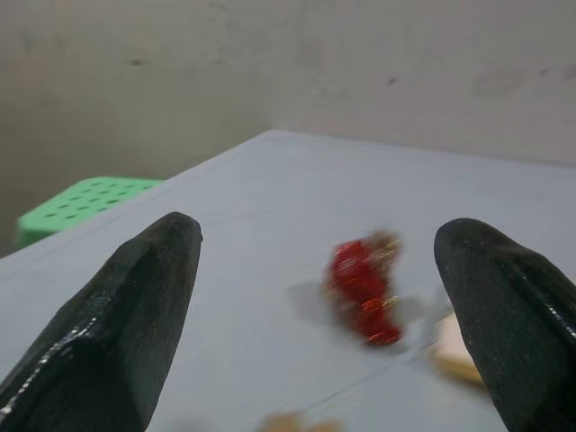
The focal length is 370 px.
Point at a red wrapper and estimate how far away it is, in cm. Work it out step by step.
Position in the image: (364, 289)
Endpoints: (361, 239), (365, 343)
Apparent size = √((365 - 361)² + (343 - 239)²) = 104 px
Real size ≈ 6.9 cm
Depth = focal length × real size / apparent size = 370 × 6.9 / 104 = 24.5 cm
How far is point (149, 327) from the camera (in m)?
0.07
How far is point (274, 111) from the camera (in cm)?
82.3
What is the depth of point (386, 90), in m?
0.80
